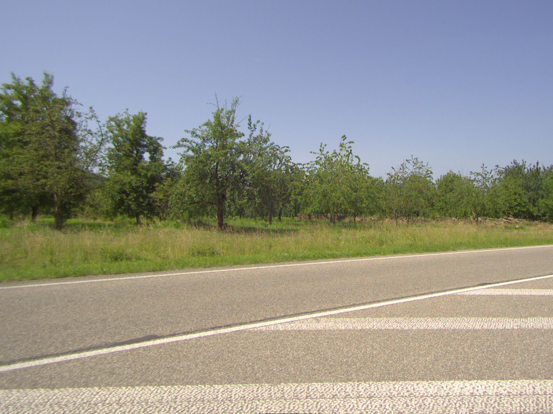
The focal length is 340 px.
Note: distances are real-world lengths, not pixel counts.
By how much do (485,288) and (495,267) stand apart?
321cm

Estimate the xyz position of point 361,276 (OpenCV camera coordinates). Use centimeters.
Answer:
(189, 151, 752)

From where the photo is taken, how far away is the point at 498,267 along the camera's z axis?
8.91 metres

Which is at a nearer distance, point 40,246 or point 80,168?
point 40,246

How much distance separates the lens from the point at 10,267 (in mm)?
8833

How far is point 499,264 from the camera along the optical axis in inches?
376

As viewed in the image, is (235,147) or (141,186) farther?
(141,186)

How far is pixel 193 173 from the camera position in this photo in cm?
1665

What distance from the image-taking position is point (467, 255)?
11.3 meters

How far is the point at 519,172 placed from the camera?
151 ft

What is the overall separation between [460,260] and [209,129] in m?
13.0

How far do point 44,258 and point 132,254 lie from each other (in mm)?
2095

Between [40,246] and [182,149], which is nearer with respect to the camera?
[40,246]

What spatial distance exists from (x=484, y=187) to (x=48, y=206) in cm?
3482

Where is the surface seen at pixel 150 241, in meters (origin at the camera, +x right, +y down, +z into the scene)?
(-4.12, 1.10, 11.32)

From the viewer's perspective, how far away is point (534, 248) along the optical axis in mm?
13572

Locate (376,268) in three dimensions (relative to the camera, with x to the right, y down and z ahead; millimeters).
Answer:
(2568, 1514, 8635)

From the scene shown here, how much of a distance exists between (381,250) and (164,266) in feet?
24.1

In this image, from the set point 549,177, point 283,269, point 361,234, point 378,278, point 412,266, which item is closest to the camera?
point 378,278

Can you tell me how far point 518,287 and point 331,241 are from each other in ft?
23.8

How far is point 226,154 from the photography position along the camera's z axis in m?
17.5

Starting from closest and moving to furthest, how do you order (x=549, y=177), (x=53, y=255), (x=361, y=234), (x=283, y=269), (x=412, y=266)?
(x=283, y=269), (x=412, y=266), (x=53, y=255), (x=361, y=234), (x=549, y=177)

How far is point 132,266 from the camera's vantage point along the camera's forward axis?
822 centimetres
